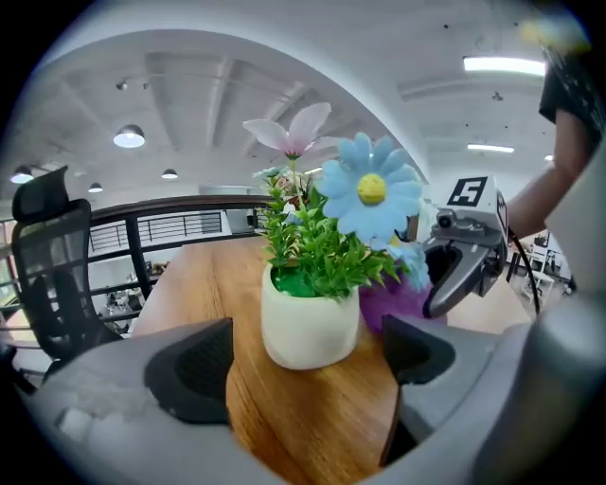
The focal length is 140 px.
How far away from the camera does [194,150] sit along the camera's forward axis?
3.893 metres

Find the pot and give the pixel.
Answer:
(311, 328)

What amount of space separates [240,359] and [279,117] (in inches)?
186.00

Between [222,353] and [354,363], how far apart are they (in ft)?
0.398

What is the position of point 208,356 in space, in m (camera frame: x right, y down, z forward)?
(-0.059, 0.067, 0.063)

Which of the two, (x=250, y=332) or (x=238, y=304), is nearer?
(x=250, y=332)

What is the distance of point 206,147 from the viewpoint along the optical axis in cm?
416.3

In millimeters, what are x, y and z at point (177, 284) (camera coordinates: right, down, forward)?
(-272, 84, 235)

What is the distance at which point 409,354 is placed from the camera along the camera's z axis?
0.210 ft

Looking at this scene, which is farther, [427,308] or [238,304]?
[238,304]

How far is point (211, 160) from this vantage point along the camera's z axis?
447.2 centimetres

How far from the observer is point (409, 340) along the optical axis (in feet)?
0.216

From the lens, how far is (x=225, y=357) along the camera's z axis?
0.253 feet

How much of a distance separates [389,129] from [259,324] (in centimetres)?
252.5

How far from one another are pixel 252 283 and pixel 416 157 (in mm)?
3822

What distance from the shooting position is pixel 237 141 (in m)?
4.295

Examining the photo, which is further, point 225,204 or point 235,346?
point 225,204

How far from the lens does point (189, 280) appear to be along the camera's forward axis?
0.257 metres
